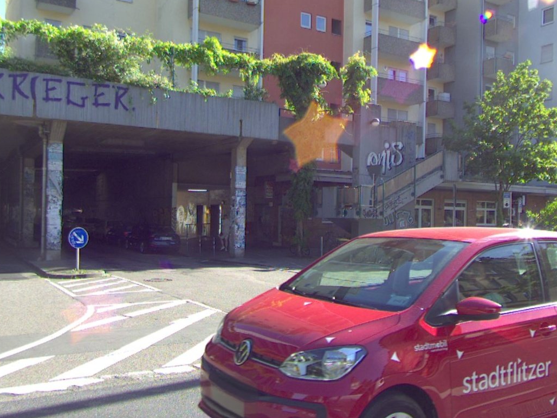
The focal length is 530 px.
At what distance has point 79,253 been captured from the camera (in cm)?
2164

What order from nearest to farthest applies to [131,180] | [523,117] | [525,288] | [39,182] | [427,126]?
1. [525,288]
2. [39,182]
3. [523,117]
4. [131,180]
5. [427,126]

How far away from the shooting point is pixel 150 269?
16.2 m

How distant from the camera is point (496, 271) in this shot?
3698 mm

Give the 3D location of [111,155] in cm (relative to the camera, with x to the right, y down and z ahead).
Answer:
(-1094, -338, 3415)

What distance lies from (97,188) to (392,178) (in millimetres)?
27003

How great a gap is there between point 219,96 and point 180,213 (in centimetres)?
2112

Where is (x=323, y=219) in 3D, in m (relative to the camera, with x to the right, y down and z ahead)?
(2.40, 0.54, 29.15)

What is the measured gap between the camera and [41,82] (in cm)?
1752

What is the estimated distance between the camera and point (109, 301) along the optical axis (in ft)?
32.7

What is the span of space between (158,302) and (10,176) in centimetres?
2434

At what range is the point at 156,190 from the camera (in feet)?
101

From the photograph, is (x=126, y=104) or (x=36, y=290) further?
(x=126, y=104)

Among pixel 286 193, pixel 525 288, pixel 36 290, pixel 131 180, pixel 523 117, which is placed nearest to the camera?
pixel 525 288

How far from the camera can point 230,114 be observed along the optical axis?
21.4m

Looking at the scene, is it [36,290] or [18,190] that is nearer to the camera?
[36,290]

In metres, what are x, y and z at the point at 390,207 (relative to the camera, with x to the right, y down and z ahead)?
(5.21, -0.08, 25.69)

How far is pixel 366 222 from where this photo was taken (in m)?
24.9

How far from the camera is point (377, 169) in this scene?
2535cm

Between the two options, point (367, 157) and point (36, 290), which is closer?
point (36, 290)

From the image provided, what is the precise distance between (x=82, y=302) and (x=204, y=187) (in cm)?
2821

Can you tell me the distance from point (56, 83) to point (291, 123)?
10.3 meters

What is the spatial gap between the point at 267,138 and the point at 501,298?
70.7 ft
